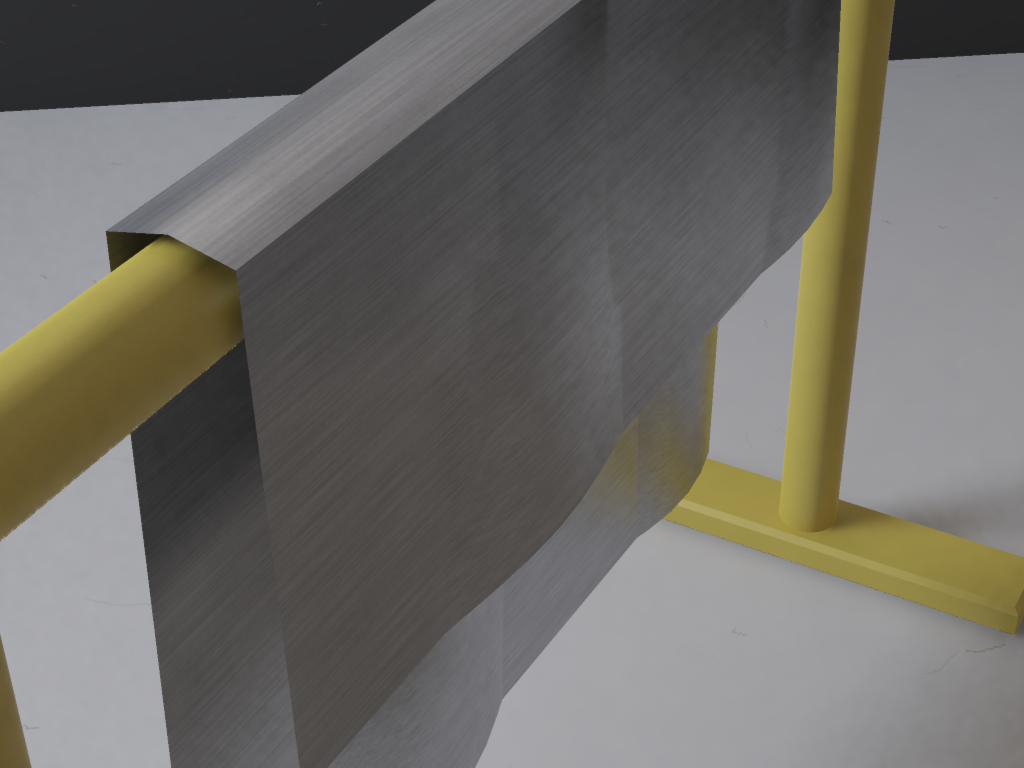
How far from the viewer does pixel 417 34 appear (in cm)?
33.0

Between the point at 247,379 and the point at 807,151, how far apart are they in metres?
0.20

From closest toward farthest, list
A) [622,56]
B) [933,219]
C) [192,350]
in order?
[192,350], [622,56], [933,219]

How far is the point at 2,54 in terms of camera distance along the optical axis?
92.4 cm

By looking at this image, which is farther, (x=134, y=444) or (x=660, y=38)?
(x=660, y=38)

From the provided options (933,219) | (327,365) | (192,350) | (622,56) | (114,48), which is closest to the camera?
(192,350)

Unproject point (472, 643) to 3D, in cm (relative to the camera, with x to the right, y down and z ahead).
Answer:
(-1.0, 6.3, 44.8)

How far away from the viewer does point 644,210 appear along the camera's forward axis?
39.5 cm

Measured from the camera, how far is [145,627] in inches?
24.58

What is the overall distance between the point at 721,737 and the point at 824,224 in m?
0.16

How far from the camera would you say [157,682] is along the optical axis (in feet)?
1.98

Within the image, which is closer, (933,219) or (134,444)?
(134,444)

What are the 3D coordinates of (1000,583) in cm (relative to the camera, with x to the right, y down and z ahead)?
(16.4, 6.7, 61.9)

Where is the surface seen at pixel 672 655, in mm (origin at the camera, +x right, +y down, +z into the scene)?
(53, 90, 610)

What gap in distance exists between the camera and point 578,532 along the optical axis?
1.647 ft

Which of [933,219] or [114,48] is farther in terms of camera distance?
[114,48]

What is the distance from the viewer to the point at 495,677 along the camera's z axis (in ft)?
1.56

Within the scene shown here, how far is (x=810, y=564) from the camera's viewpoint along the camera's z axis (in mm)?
641

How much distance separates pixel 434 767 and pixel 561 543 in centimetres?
7.6

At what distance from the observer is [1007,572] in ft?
2.04

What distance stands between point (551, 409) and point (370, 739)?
3.77 inches

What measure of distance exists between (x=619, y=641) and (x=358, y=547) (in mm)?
304

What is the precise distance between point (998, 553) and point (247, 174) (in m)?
0.41
